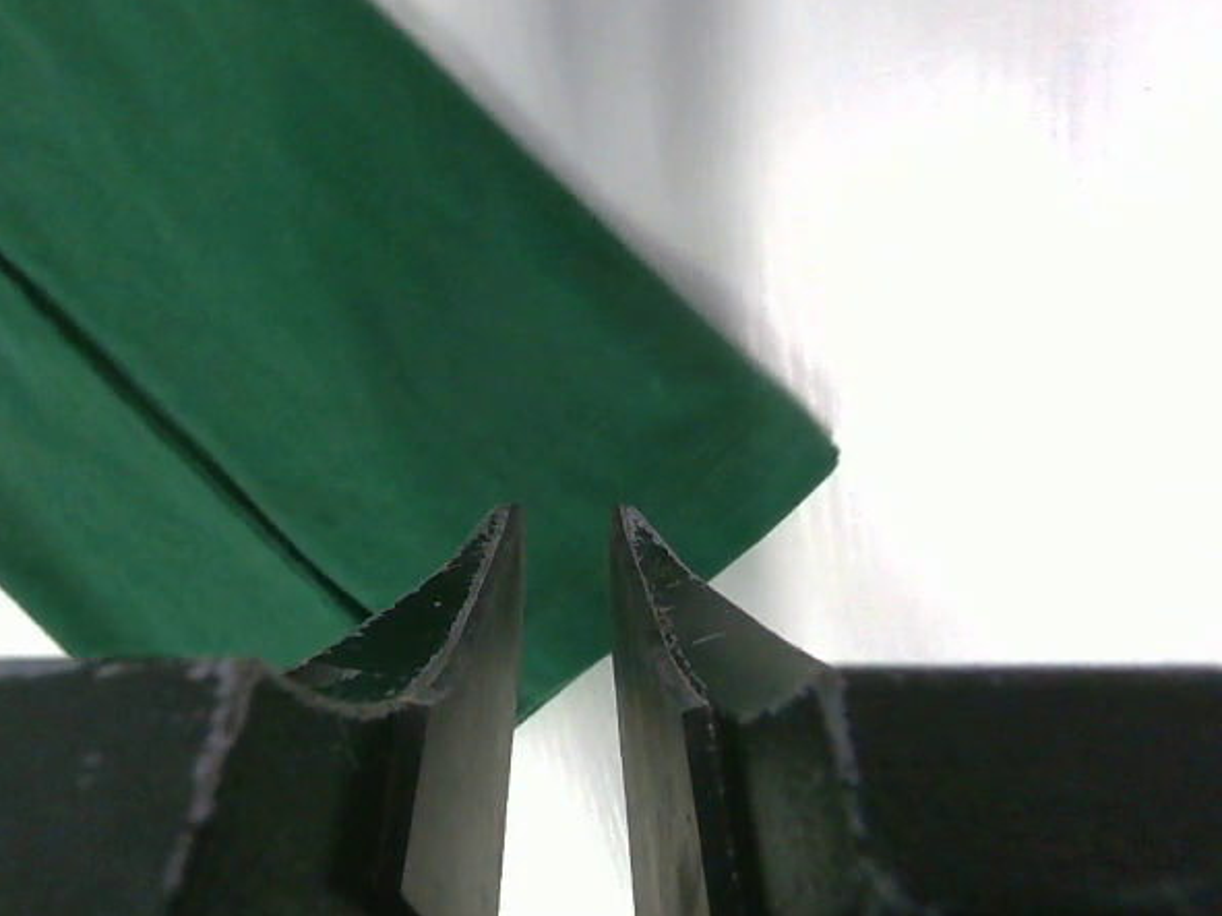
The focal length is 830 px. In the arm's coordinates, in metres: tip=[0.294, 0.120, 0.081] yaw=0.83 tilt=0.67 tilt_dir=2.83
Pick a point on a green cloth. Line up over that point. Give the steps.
Green cloth: pixel (251, 311)
Going straight down, the gripper lands at: (656, 405)
Gap right in the image: about -0.122 m
Gap up in the image: about 0.019 m
Image right, in the arm's axes = (cos(yaw), sin(yaw)) = (cos(0.83), sin(0.83)) = (0.675, 0.738)
Image up, in the arm's axes = (-sin(yaw), cos(yaw)) = (-0.738, 0.675)
Move = gap right * image right + gap up * image up = -0.122 * (0.675, 0.738) + 0.019 * (-0.738, 0.675) = (-0.096, -0.077) m
Goal = tip + move = (0.294, 0.120) + (-0.096, -0.077) = (0.198, 0.043) m
Distance to move = sqrt((-0.096)^2 + (-0.077)^2) = 0.123 m
Lined up before moving (within 0.02 m)? 0.123 >= 0.02, so no
